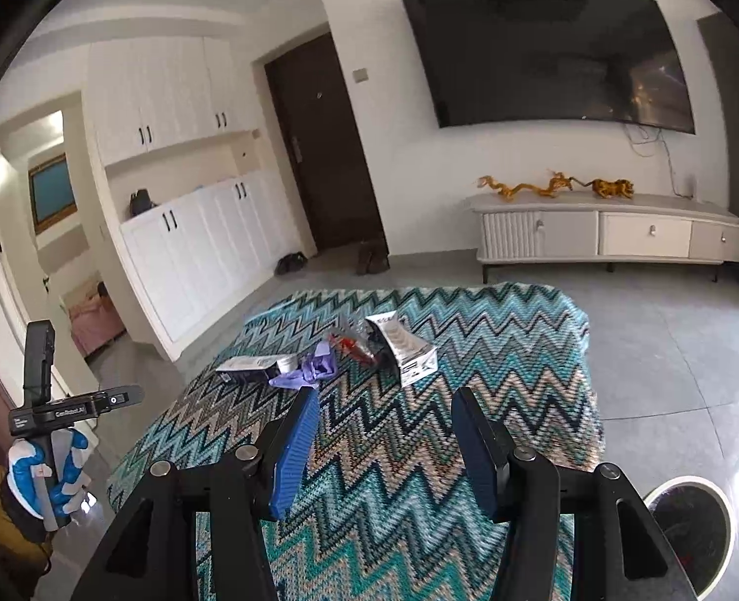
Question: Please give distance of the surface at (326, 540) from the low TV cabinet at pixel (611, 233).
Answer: ~1591 millimeters

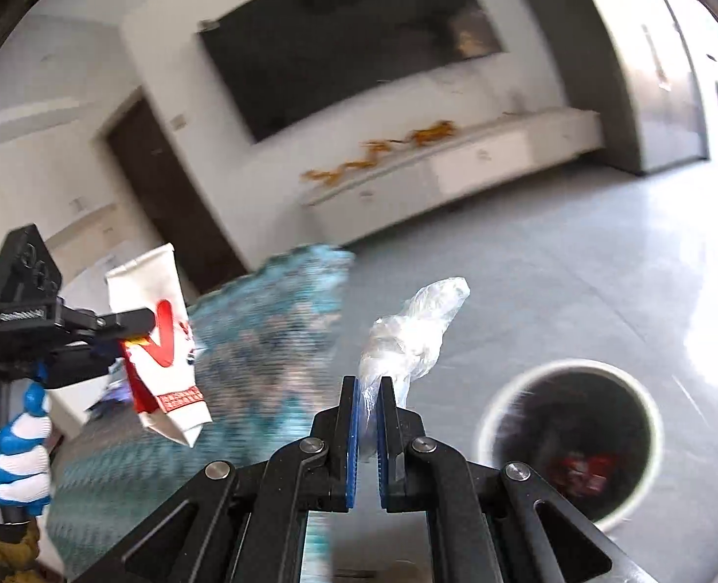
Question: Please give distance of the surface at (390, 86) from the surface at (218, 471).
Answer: ~1801 millimeters

